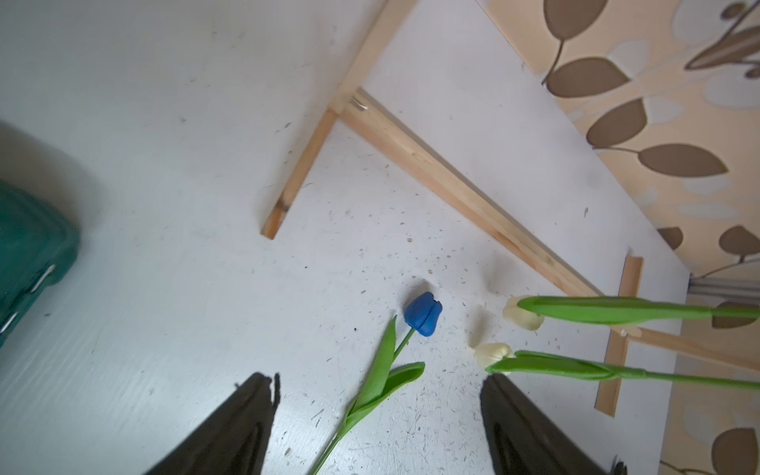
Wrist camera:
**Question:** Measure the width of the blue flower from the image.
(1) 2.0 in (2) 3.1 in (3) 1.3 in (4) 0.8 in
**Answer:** (3) 1.3 in

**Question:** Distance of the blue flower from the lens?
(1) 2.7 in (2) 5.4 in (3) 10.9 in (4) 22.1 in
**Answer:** (3) 10.9 in

